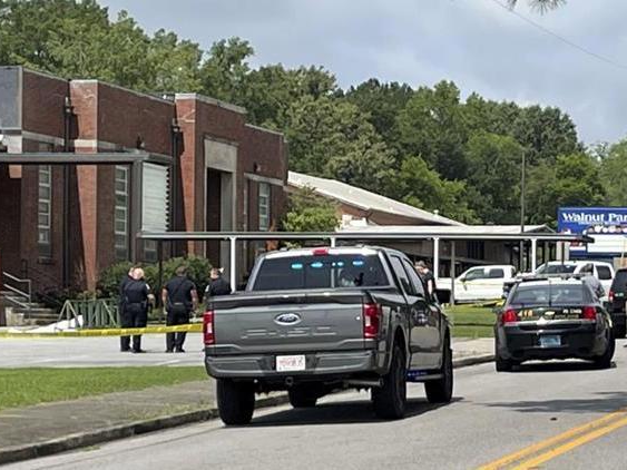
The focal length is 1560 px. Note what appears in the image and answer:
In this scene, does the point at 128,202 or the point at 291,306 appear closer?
the point at 291,306

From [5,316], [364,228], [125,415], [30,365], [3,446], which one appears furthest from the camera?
[364,228]

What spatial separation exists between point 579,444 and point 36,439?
5364 mm

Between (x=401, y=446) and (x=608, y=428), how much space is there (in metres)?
2.43

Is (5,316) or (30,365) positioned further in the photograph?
(5,316)

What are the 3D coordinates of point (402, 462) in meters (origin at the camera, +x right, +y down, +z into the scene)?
(0.76, 1.94, 13.30)

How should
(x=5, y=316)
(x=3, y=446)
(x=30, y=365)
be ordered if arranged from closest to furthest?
1. (x=3, y=446)
2. (x=30, y=365)
3. (x=5, y=316)

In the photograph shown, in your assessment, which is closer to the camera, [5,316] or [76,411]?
[76,411]

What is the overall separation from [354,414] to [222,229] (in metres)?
41.6

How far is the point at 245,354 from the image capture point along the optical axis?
56.0ft

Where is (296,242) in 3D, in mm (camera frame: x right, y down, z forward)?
(-656, 284, 61313)

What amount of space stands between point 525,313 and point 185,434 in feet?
33.8

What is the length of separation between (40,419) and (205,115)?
3976 centimetres

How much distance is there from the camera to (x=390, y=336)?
56.7 feet

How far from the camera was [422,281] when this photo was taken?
20374mm

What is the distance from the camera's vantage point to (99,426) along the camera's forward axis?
16.8 meters

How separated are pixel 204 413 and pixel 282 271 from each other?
195 cm

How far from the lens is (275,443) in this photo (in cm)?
1539

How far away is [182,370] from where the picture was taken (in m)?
25.1

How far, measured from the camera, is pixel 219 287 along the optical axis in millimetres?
31454

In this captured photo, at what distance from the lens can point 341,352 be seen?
16922mm

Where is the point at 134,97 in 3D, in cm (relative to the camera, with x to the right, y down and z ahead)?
(-604, -463, 5260)

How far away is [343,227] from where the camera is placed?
74749mm
